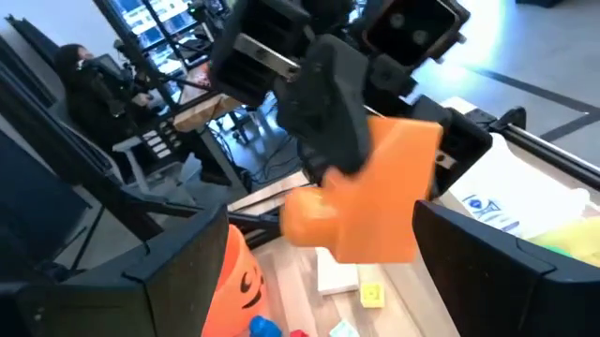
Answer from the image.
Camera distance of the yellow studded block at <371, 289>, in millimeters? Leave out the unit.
472

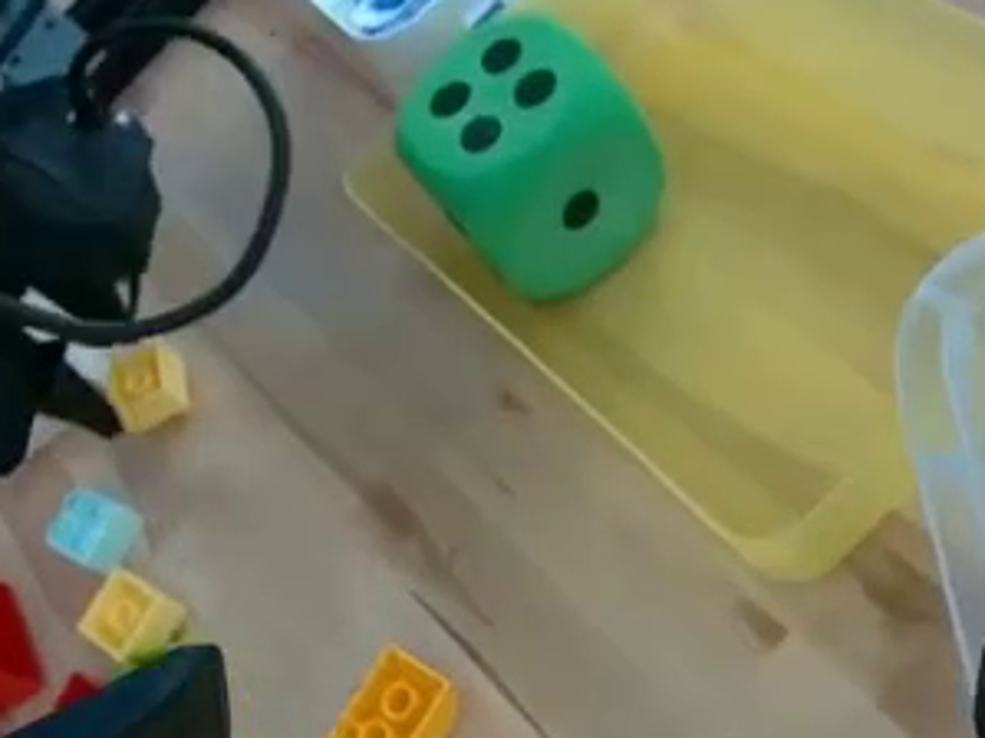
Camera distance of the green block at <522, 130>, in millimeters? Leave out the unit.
388

